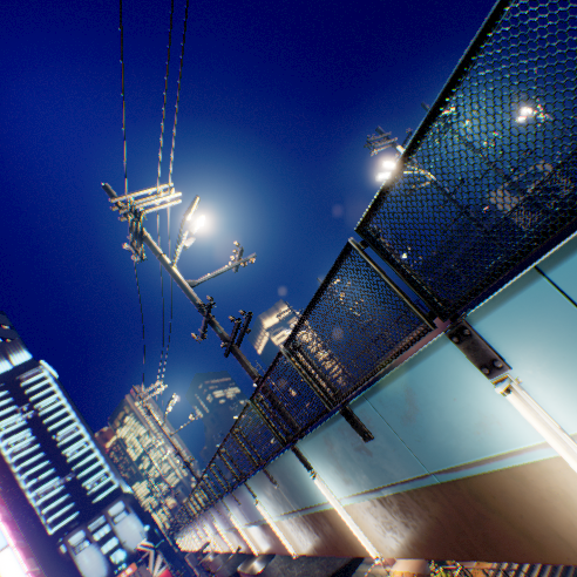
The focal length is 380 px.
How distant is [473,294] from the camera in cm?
292

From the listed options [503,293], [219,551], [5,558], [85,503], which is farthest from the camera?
[85,503]

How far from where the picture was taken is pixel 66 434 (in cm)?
7850

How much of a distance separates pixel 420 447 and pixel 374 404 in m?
0.74

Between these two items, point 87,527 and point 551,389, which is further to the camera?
point 87,527

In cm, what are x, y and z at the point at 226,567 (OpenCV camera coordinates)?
(-388, 1790, 2320)

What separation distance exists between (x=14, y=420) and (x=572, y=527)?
97474 mm

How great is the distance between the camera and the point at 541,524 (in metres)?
3.53

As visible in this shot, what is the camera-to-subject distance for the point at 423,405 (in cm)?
403

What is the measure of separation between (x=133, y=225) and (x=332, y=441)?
290 inches

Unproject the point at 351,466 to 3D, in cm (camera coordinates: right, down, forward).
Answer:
(103, 289, 585)

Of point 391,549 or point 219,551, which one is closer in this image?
point 391,549

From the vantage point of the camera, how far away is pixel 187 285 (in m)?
9.66

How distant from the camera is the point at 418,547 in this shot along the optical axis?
5454 mm

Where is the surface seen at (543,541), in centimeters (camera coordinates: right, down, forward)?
(264, 262, 359)

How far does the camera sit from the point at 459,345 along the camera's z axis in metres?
3.33

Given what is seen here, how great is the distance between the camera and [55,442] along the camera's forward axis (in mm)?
77185

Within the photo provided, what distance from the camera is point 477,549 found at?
14.5ft

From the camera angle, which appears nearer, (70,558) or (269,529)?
(269,529)

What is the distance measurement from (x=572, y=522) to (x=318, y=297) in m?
3.31

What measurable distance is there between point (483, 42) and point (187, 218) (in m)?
8.78

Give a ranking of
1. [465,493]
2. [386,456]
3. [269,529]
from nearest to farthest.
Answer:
[465,493], [386,456], [269,529]

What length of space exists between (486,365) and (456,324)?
44cm
